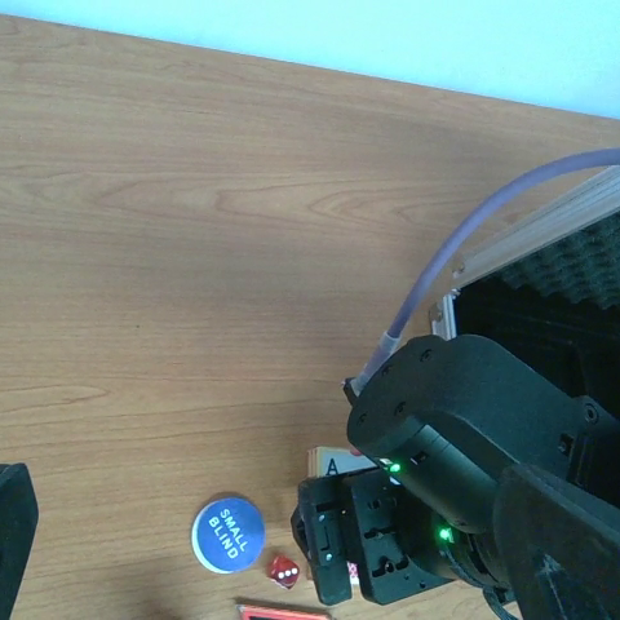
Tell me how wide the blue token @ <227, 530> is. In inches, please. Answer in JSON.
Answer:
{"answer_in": 2.0}
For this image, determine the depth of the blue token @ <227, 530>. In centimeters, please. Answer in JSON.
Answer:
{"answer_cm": 34.4}
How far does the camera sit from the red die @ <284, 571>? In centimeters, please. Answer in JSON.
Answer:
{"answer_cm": 33.6}
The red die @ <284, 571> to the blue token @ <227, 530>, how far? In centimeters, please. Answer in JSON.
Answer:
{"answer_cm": 4.6}
